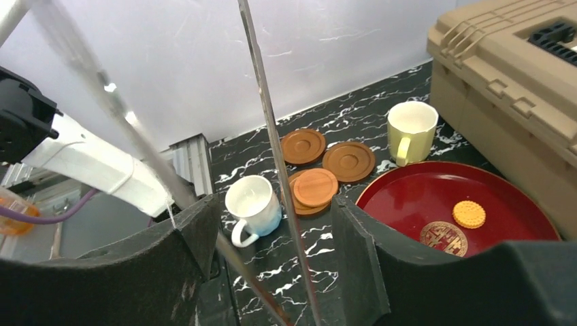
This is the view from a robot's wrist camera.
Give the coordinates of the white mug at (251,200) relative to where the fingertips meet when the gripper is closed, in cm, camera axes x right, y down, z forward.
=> (-6.1, 4.6, 39.1)
